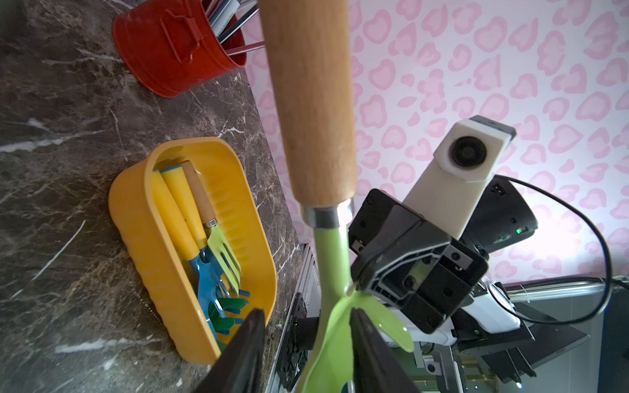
Operator: Can you see if the handle near [204, 205] is left of the fingertips? (Y/N)
Robot: Y
